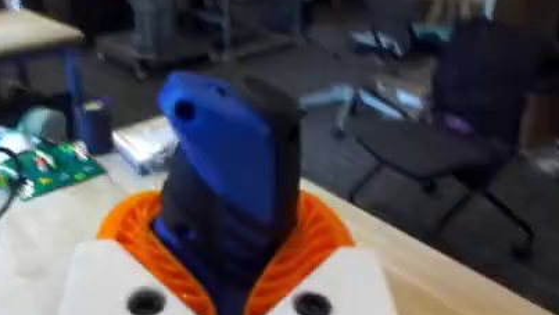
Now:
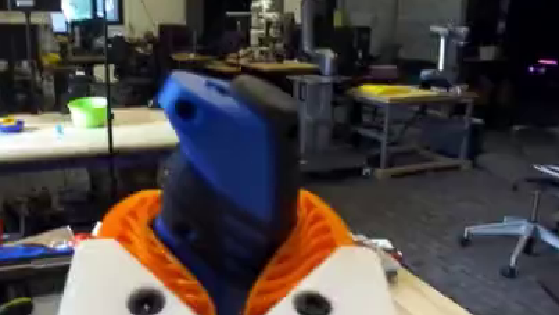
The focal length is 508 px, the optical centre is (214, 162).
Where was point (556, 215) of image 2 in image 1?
[372, 78]
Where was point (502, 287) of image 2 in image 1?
[333, 148]
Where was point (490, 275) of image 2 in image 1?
[323, 139]
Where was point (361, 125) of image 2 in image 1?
[202, 10]
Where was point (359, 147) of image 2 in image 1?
[204, 33]
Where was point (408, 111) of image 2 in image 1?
out of view
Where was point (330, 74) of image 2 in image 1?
out of view
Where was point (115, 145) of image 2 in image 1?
out of view
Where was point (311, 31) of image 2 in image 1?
out of view
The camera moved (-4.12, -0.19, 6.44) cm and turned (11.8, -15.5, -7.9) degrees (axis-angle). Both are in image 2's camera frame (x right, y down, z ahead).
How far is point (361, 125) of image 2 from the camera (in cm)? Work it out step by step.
Same point in image 1: (202, 10)
Lens distortion: small
Corrected for the turn = (202, 10) rotated by (-11.8, 15.5, 7.9) degrees = (354, 125)
Parallax in x = 354 - 361 = -7 px, too small to triangulate
Estimated depth ≈ 449.9 cm
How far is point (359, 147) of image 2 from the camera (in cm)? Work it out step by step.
Same point in image 1: (204, 33)
Lens distortion: small
Corrected for the turn = (204, 33) rotated by (-11.8, 15.5, 7.9) degrees = (353, 147)
Parallax in x = 353 - 359 = -6 px, too small to triangulate
Estimated depth ≈ 448.9 cm
